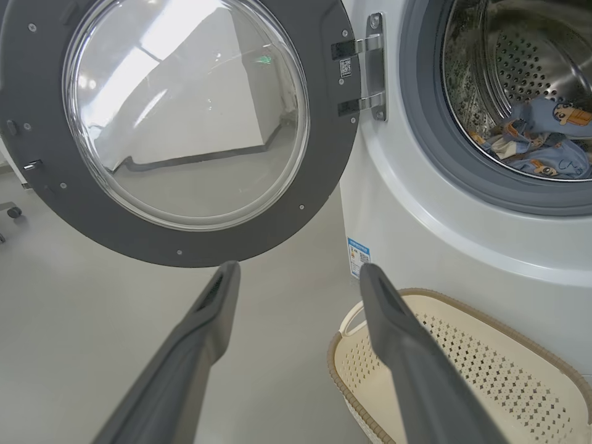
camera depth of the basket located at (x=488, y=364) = 43.0 cm
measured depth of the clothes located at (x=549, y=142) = 41.7 cm
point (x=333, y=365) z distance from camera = 40.7 cm
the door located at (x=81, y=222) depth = 38.6 cm
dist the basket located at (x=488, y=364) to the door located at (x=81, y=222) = 59.9 cm
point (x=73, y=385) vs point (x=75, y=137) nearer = point (x=75, y=137)
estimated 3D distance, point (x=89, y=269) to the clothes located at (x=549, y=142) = 117.0 cm
